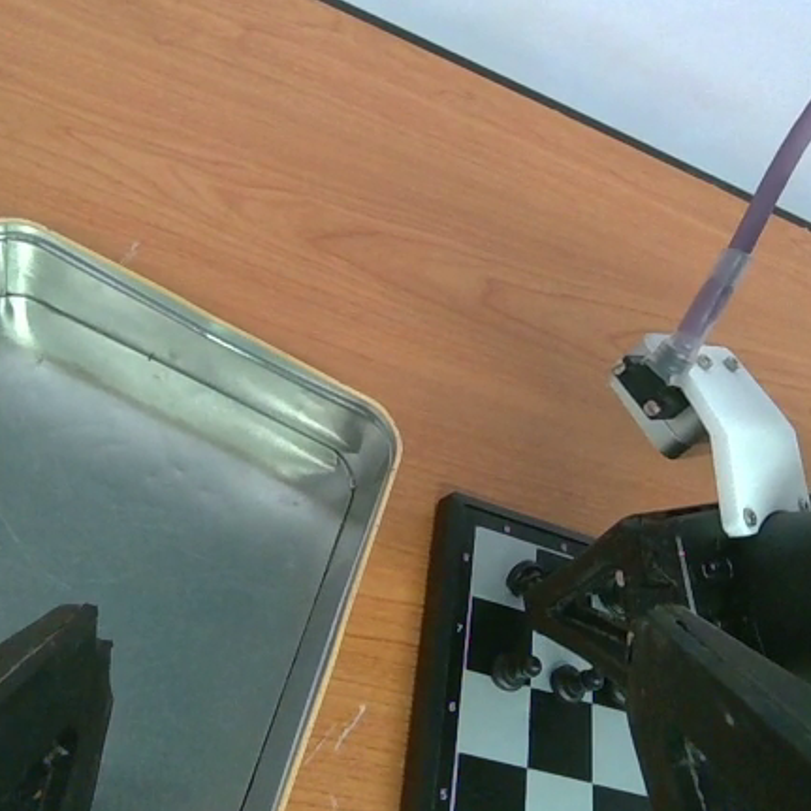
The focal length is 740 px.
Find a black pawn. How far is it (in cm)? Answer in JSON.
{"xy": [514, 670], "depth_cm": 30.4}
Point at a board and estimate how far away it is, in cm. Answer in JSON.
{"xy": [524, 761], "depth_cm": 29.6}
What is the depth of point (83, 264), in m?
0.285
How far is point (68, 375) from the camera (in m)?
0.313
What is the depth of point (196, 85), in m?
0.423
